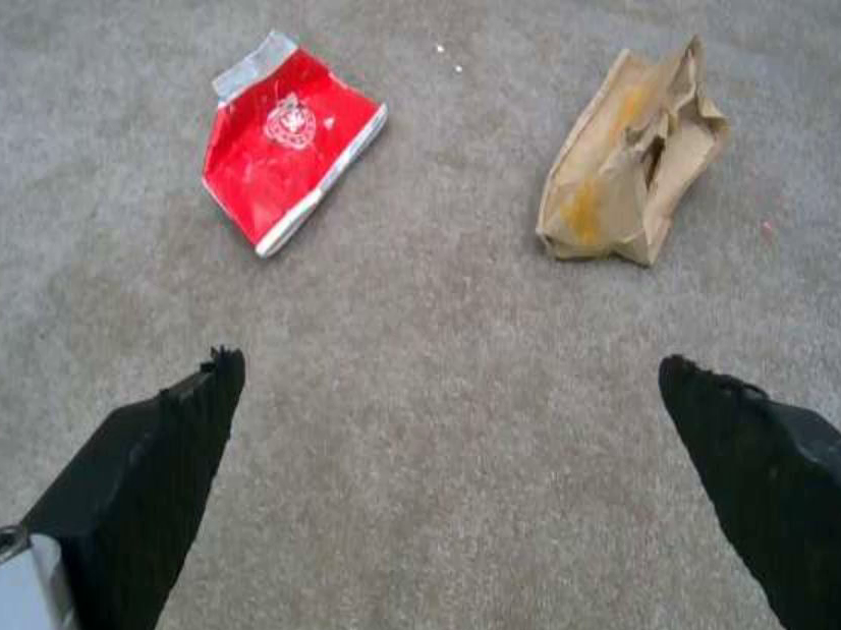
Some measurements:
Query: Let's figure out how wide the tan paper bag is. Report lengths in inches. Leave out the unit.
Result: 3.9
Query: In this picture, how far from the camera is the tan paper bag in inches? Leave out the unit.
Result: 13.4
